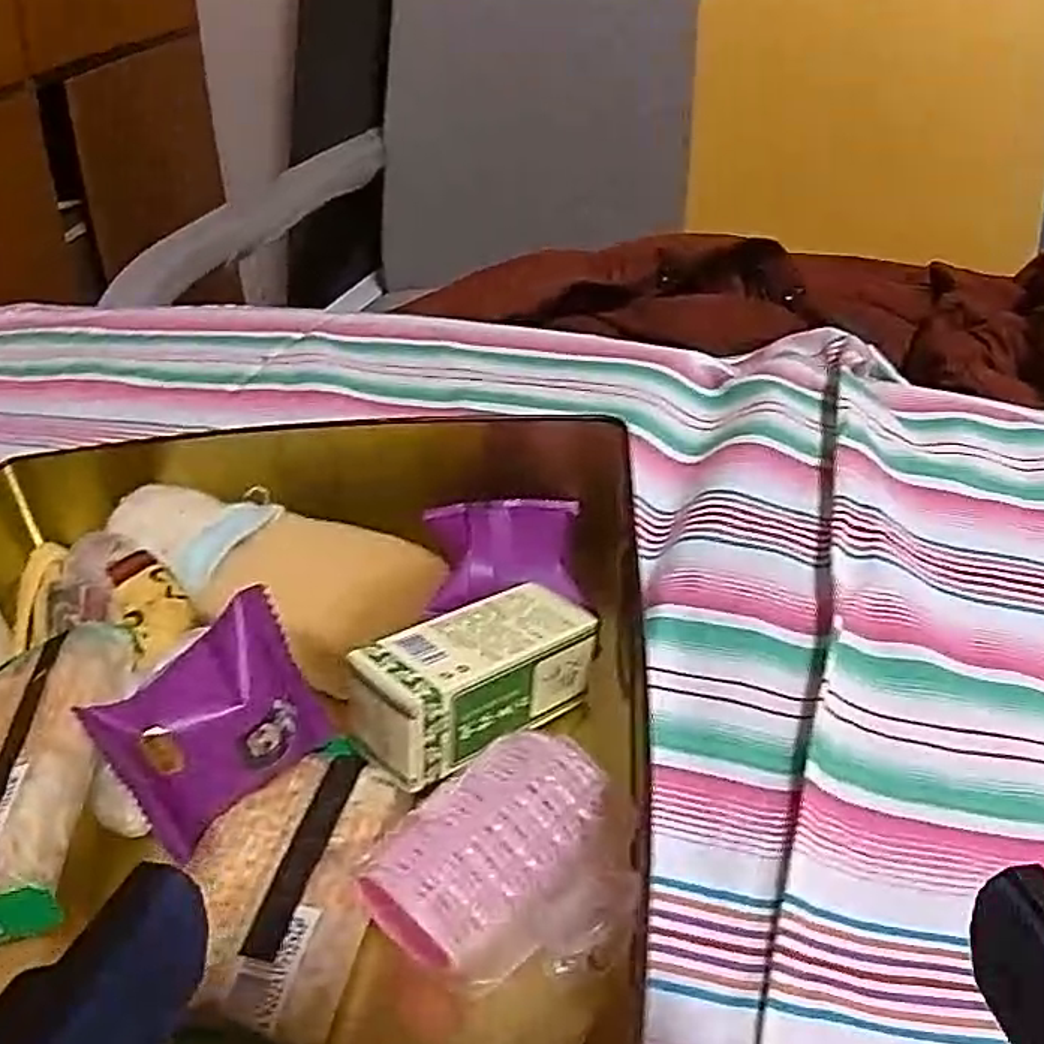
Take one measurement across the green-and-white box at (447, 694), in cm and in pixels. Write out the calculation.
Real size ≈ 7.3 cm
Edges: (354, 732), (596, 635)
Size in pixels = √((596 − 354)² + (732 − 635)²) = 261 px
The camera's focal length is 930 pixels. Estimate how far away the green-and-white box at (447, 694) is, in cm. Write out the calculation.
Distance = focal length × real size / size in pixels = 930 × 7.3 / 261 = 26.0 cm
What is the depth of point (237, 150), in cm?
137.8
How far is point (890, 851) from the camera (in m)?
0.247
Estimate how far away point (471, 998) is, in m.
0.210
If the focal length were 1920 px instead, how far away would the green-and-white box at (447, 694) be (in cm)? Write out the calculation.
Distance = focal length × real size / size in pixels = 1920 × 7.3 / 261 = 53.7 cm
